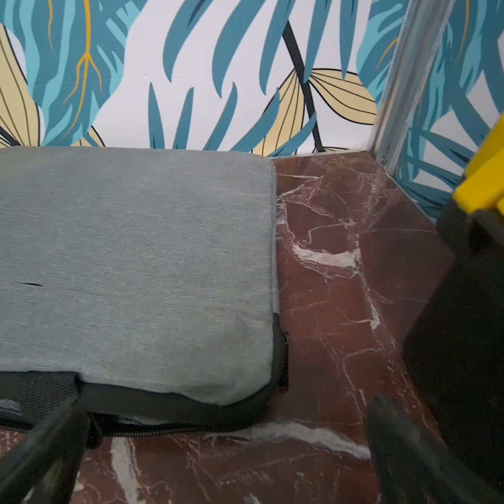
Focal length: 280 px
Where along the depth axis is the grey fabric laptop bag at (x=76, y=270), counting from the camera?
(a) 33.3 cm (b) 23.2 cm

b

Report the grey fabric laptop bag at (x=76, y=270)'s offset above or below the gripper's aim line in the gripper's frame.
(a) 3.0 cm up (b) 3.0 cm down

b

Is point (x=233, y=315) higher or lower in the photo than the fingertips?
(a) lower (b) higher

b

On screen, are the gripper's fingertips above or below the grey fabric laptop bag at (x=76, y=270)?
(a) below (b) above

a

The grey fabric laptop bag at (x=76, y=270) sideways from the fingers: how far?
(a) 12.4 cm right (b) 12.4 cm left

b

